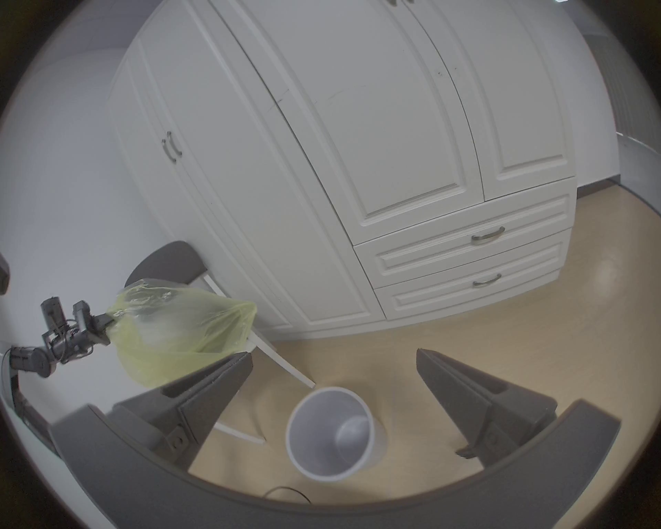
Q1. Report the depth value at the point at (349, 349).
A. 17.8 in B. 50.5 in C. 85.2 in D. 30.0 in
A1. D

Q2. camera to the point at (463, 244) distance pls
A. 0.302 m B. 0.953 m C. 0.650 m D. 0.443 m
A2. D

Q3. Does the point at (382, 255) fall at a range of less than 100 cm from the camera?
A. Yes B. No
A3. A

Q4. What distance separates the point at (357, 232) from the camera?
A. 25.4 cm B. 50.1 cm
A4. B

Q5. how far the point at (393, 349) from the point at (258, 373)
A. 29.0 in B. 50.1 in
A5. A

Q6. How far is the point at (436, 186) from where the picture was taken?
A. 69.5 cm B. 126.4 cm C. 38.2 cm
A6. C

